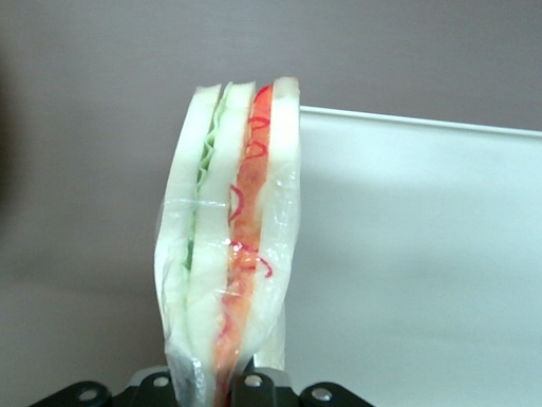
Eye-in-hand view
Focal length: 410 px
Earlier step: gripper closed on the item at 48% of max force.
which is nearer, pixel [151, 350] or pixel [101, 62]
pixel [101, 62]
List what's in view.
Wrapped sandwich, black gripper fingers, white panel or tray, grey surface.
Compute the depth of the sandwich seen at [231, 245] in camera coordinates. I need it in cm.
13.4
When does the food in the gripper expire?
Can't tell from the photo.
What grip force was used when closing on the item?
48% of max force.
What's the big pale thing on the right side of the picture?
A flat white panel or tray.
